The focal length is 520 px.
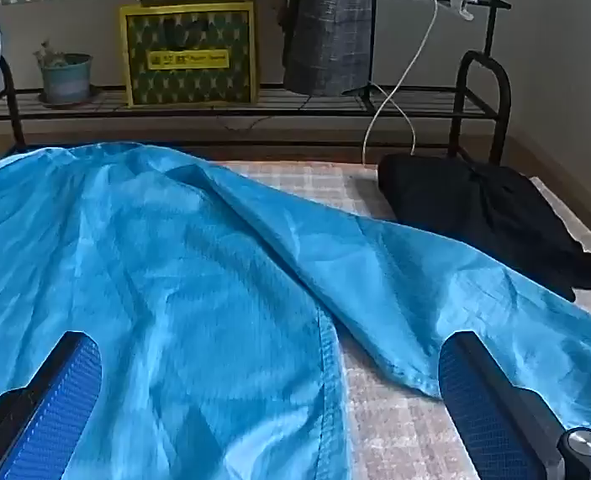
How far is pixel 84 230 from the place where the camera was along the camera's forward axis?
23.40 inches

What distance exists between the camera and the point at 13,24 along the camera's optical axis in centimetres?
137.3

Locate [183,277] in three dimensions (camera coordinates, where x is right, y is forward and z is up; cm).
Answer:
(-11.8, 54.5, -4.1)

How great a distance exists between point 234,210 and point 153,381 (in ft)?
0.91

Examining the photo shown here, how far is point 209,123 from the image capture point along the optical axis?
158.2 centimetres

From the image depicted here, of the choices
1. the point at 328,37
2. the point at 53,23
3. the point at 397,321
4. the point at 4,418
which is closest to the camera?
the point at 4,418

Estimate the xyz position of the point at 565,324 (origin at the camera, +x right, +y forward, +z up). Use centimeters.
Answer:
(28.9, 49.9, -9.4)

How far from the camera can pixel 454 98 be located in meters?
1.48

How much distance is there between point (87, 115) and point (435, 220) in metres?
0.98

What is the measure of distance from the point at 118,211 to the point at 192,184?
0.371ft

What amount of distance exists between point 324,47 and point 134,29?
1.528ft

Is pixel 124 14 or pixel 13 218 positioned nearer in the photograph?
pixel 13 218

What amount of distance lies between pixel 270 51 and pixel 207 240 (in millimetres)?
937

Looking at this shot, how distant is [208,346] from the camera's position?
0.47 metres

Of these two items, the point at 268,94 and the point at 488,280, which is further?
the point at 268,94

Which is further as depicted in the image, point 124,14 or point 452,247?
point 124,14

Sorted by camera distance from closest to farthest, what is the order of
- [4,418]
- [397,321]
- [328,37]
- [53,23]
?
[4,418] → [397,321] → [328,37] → [53,23]

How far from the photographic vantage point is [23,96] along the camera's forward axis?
4.408 feet

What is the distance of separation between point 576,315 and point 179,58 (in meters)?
1.03

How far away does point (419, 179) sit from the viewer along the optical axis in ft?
2.25

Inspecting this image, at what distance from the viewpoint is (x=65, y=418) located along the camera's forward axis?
0.09m

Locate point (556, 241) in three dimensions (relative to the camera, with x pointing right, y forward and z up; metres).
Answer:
(0.323, 0.586, -0.007)

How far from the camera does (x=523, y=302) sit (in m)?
0.52
